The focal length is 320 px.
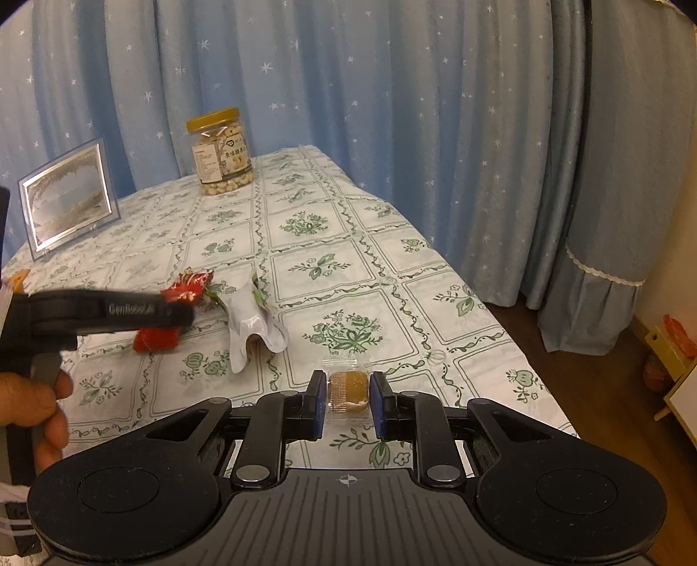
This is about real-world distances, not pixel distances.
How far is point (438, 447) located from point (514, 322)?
1381 mm

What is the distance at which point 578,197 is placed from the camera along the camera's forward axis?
34.00 inches

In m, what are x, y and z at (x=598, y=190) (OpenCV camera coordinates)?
(0.786, -0.347, 0.750)

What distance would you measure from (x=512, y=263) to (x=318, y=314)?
3.803 feet

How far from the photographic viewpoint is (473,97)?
0.79 meters

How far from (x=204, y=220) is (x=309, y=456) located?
1.201ft

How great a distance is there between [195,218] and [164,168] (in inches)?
14.82

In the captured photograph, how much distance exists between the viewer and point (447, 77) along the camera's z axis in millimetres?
707

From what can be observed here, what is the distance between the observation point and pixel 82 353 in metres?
0.23

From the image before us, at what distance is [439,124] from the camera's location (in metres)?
0.73

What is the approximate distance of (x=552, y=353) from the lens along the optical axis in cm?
110.8

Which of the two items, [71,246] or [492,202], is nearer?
[71,246]

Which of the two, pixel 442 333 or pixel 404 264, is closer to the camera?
pixel 442 333

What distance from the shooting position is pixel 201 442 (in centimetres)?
6.5

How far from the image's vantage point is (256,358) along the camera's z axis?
21.5cm

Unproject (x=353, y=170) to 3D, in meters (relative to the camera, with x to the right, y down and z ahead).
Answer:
(0.016, -0.368, 0.869)

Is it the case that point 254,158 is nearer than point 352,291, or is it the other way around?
point 352,291
